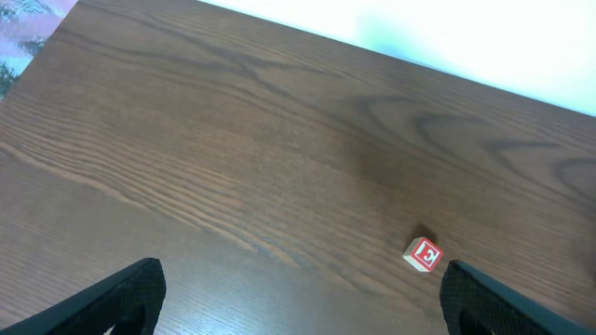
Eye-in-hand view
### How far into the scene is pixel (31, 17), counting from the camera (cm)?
Approx. 66.9 centimeters

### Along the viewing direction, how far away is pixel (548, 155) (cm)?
Approx. 43.3 centimeters

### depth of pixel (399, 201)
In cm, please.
Approx. 41.0 centimeters

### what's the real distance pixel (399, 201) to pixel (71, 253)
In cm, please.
Approx. 43.6 centimeters

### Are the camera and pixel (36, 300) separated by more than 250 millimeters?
Yes

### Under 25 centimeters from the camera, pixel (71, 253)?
No

